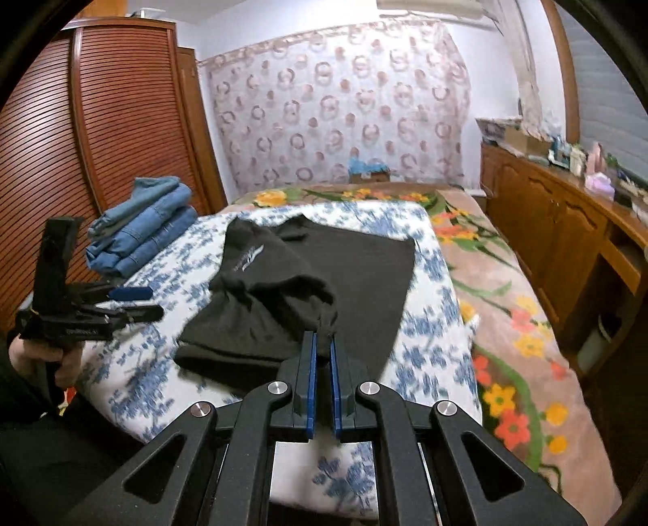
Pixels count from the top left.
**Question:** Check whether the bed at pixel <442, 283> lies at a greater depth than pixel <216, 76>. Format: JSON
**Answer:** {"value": false}

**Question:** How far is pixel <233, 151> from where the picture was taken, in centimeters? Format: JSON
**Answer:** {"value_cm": 210}

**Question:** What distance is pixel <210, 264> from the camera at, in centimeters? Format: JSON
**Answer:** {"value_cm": 37}

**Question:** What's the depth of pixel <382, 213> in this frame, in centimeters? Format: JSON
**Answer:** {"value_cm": 44}

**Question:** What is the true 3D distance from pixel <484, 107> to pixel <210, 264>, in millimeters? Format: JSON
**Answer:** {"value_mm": 2298}

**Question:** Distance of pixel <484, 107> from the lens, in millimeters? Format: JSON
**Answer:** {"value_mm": 1392}

